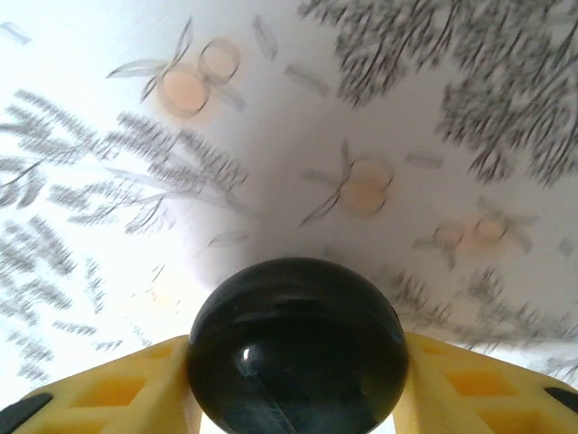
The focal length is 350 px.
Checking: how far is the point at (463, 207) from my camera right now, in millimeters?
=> 80 mm from the camera.
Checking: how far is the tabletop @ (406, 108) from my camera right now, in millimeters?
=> 74 mm from the camera.
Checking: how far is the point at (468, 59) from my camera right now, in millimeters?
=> 68 mm from the camera.
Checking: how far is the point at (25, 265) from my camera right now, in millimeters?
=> 115 mm from the camera.
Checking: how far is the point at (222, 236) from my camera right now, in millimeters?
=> 95 mm from the camera.
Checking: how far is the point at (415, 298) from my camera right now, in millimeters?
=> 92 mm from the camera.
